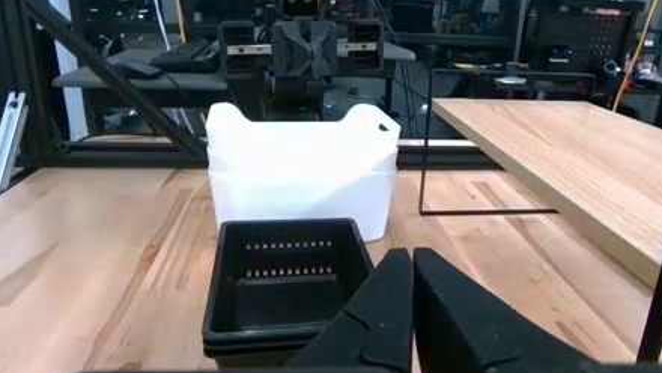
In the real scene, point x=444, y=5 and point x=136, y=62 are separated by 275.9 centimeters, point to point.
Relative to the camera, point x=136, y=62 sits at a depth of 122.2 centimeters.
The distance of point x=252, y=191 from point x=255, y=282 is about 11.0 centimeters.
A string stretched from point x=226, y=115 to point x=411, y=199 would measure 28.3 centimeters.
The z-distance from the camera to point x=252, y=191 is 50.4 centimeters.
